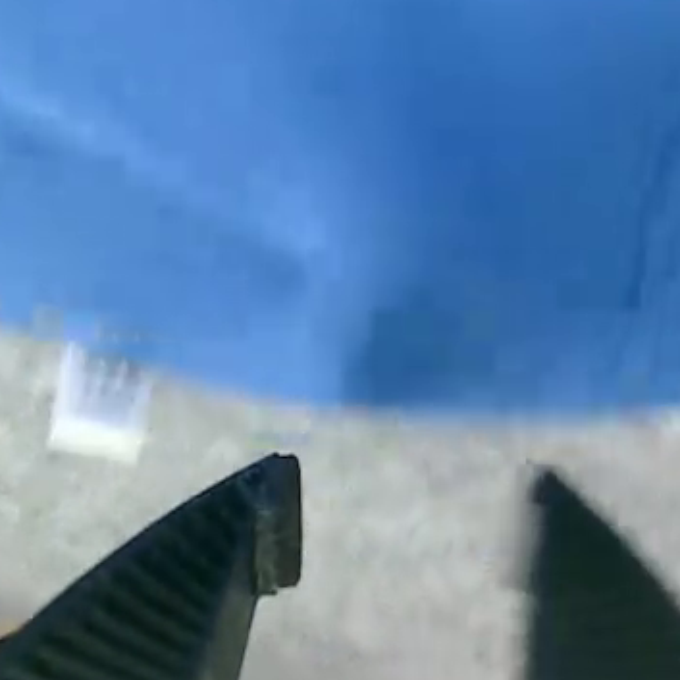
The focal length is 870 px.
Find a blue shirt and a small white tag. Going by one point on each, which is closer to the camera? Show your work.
Blue shirt: at (303, 128), depth ≈ 11.9 cm
Small white tag: at (101, 399), depth ≈ 16.6 cm
Comparison: 11.9 < 16.6
Closer to the camera: blue shirt
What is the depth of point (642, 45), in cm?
10.6
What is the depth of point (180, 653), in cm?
9.2
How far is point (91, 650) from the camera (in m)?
0.091
